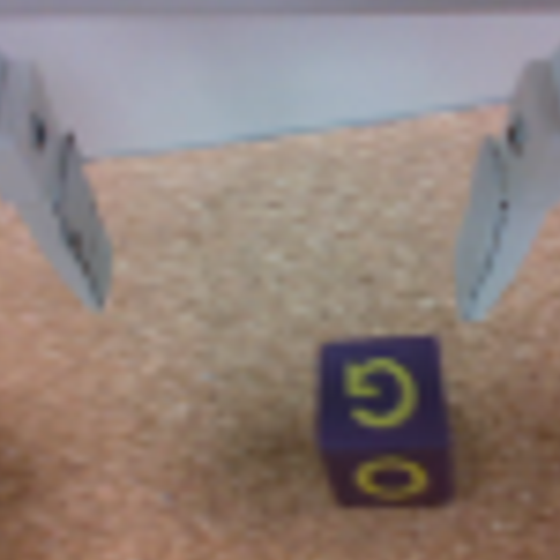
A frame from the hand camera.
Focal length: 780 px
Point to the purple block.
(x=377, y=414)

